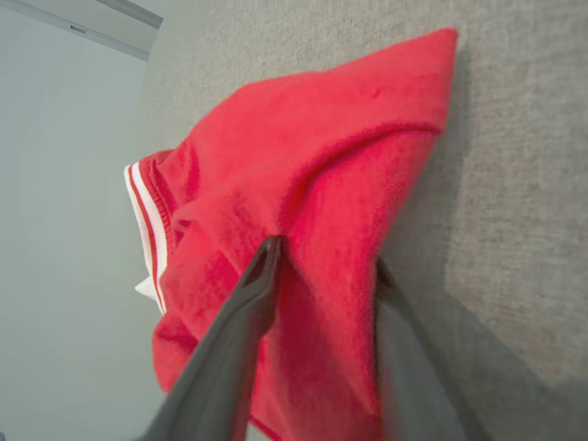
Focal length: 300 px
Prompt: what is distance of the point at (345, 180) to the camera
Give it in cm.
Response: 10.2 centimetres

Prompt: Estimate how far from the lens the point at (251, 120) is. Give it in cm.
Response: 14.4 centimetres

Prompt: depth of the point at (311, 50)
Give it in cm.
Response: 16.7 centimetres

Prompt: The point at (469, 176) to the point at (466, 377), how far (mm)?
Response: 66 millimetres

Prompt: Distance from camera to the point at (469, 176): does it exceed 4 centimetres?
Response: yep

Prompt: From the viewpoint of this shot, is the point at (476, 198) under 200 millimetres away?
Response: yep

